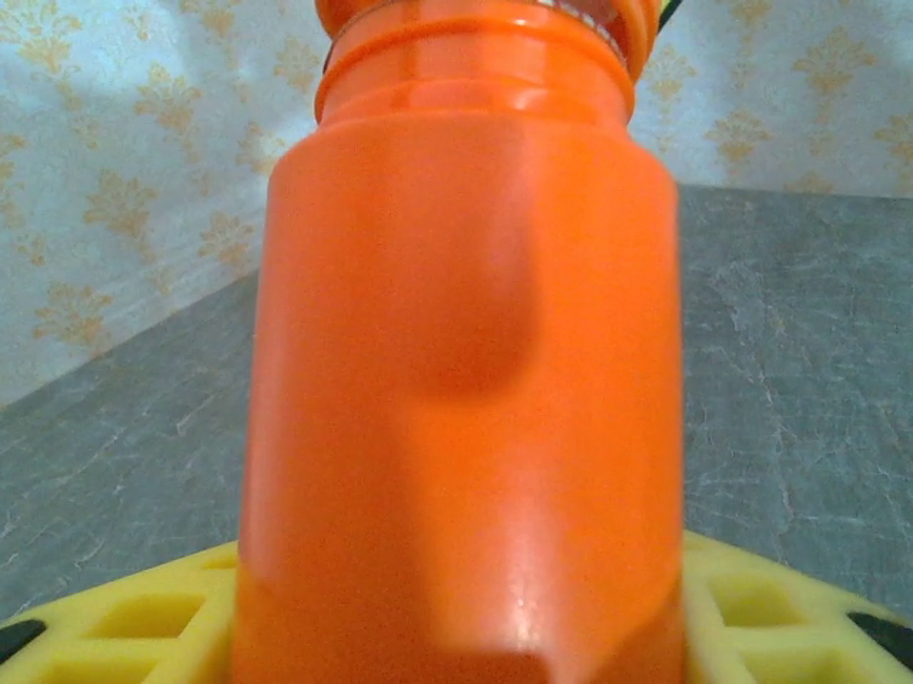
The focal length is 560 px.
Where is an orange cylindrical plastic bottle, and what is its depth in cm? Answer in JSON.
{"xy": [461, 513], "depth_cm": 5.1}
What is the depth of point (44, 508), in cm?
30.3
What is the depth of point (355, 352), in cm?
5.3
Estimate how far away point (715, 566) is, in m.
0.070
